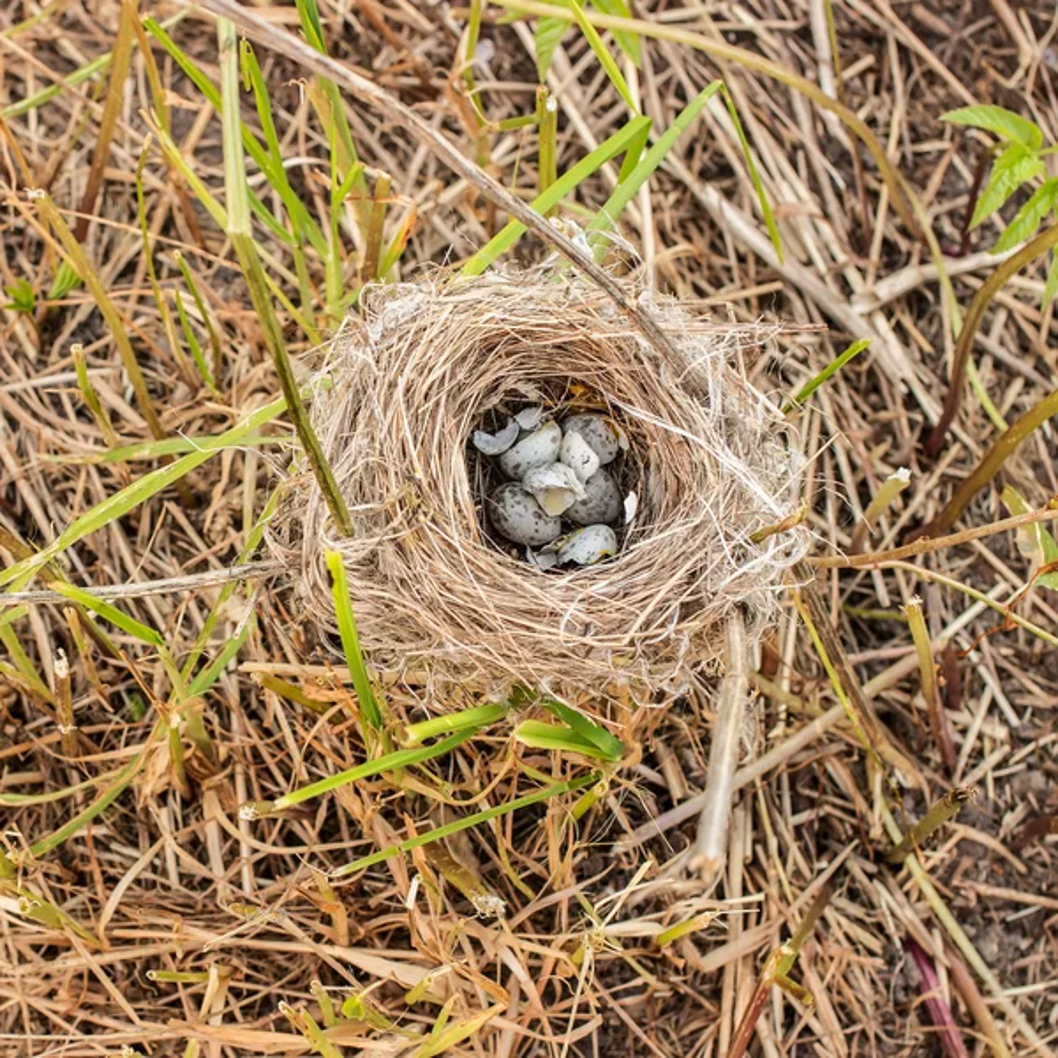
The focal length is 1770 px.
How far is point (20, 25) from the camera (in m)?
0.479
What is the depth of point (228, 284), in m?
0.493
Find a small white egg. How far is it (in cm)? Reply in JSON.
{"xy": [521, 517], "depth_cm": 45.5}
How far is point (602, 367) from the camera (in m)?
0.444
